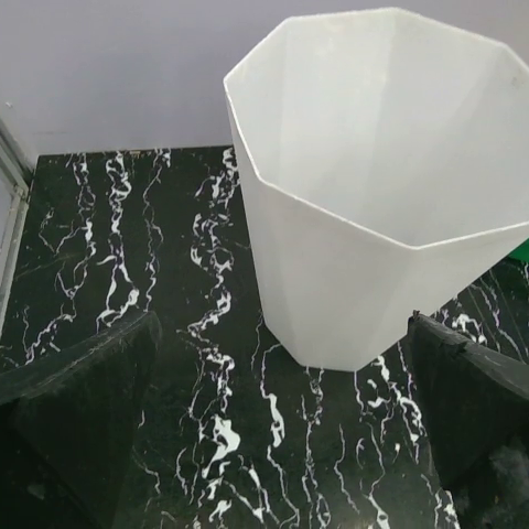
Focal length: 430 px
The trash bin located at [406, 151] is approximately 23.6 cm in width.
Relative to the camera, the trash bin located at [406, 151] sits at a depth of 40.9 cm.
